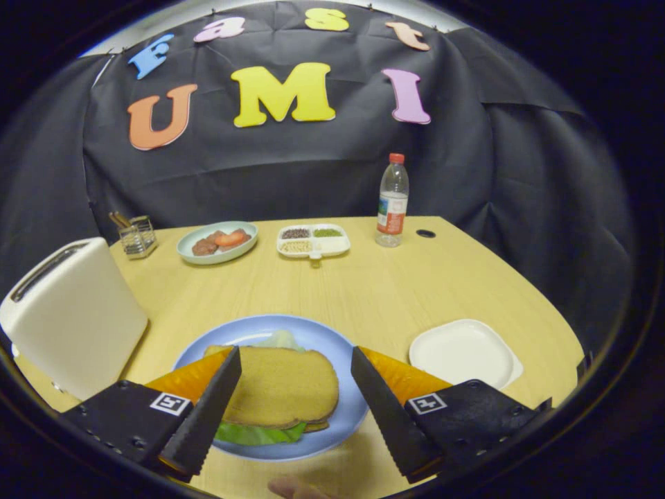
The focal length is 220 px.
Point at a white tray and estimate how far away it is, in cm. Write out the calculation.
Position in the image: (327, 247)
Edge pixels: (276, 241), (349, 241)
Apparent span = 349 − 276 = 73 px
True span ≈ 16.3 cm
Distance from the camera = focal length × true span / apparent span = 220 × 16.3 / 73 = 49.1 cm
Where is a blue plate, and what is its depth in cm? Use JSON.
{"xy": [250, 330], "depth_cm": 26.2}
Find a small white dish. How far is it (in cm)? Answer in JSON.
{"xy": [219, 257], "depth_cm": 42.7}
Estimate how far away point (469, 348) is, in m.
0.202
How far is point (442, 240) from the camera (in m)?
0.516
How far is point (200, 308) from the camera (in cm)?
31.8
